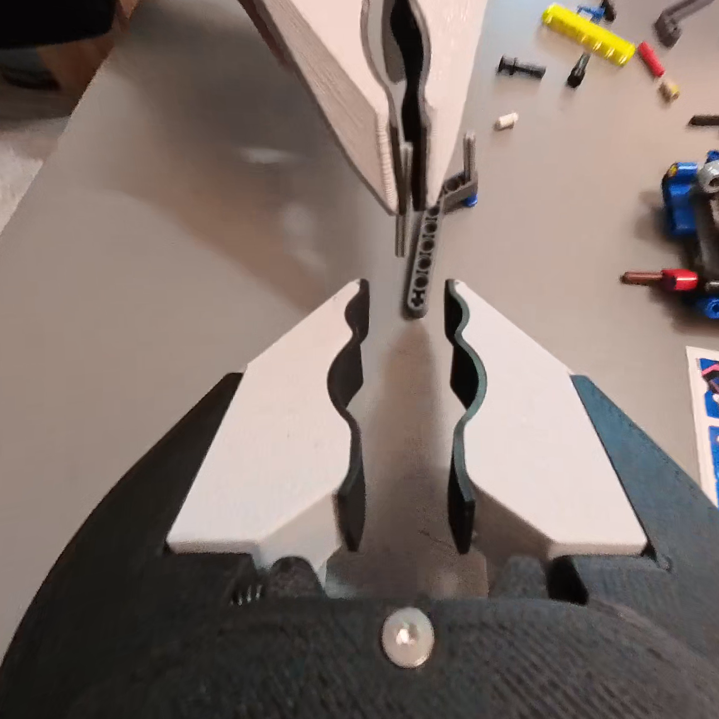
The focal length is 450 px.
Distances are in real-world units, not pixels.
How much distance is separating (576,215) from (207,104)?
0.178m

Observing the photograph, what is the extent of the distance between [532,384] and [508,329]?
20mm

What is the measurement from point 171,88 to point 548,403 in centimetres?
22.4

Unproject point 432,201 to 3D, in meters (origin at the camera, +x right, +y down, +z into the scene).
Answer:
(0.021, -0.043, 0.117)

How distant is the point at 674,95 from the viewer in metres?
0.209

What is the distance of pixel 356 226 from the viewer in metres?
0.188

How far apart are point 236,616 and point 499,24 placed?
0.970 feet

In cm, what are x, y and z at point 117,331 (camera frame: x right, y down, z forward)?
(-8.6, -1.1, 17.2)

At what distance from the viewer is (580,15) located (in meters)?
0.226

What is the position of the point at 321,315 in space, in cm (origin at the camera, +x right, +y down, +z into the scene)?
(-0.9, -1.2, 11.3)

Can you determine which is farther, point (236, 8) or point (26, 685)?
point (236, 8)

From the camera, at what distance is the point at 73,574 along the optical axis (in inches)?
2.60

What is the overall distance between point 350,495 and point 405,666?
0.026 m

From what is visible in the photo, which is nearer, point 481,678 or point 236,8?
point 481,678

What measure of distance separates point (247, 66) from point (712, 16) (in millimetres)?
280

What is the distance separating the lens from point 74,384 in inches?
6.53

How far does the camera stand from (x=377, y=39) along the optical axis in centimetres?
22.8

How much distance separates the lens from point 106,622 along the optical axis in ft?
0.199

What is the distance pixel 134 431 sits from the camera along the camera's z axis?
16.1 cm

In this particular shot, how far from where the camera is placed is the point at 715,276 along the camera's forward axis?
15.9 cm
